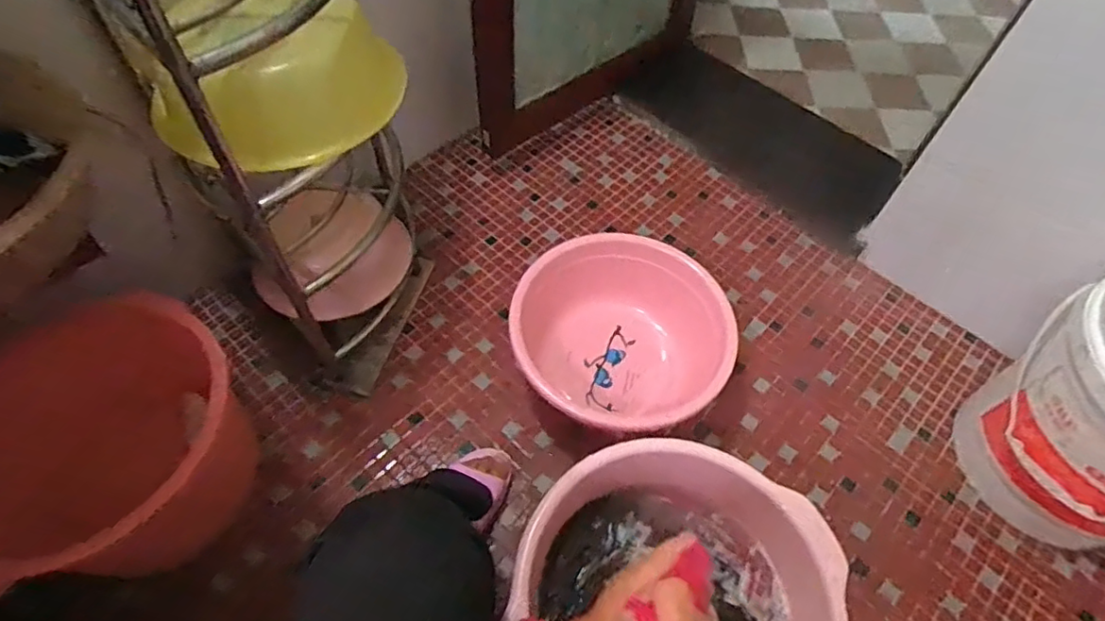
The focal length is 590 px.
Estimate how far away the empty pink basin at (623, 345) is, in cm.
101.7
